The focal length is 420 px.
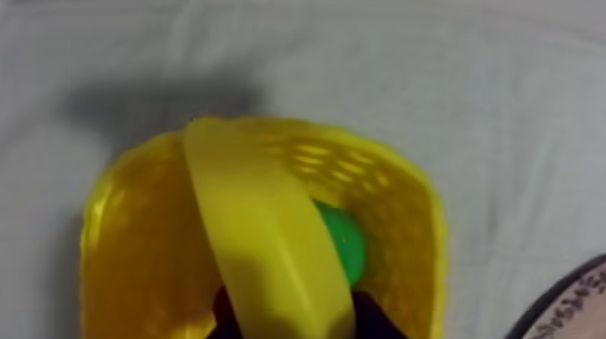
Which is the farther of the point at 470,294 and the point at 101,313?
the point at 470,294

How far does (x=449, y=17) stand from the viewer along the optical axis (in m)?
0.304

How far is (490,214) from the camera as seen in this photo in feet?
0.944

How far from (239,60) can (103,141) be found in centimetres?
12.6

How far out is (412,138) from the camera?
0.294m

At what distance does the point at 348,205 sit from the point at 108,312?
15.5 cm

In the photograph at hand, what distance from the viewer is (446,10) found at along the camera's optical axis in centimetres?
30.5

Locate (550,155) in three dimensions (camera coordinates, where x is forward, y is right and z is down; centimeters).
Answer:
(29.0, 19.9, -1.2)

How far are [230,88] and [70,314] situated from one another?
22.9 cm

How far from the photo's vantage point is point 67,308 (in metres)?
0.292

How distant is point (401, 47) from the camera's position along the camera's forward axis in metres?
0.302

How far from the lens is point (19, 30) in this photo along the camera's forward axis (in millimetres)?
319

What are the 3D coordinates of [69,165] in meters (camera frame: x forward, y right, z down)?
(0.303, -0.192, -0.003)

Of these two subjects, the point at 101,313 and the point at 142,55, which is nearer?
the point at 101,313

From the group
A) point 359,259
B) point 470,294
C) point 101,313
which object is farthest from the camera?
point 470,294

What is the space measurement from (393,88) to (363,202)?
0.349 ft

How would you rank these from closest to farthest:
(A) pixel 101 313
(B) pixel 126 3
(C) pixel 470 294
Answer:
(A) pixel 101 313 → (C) pixel 470 294 → (B) pixel 126 3

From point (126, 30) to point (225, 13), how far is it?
88 mm

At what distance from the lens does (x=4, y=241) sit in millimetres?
299

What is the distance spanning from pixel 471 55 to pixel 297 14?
0.461ft

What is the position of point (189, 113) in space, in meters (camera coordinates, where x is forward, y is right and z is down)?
(0.303, -0.085, -0.043)

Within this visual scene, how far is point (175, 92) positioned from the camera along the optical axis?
305 mm
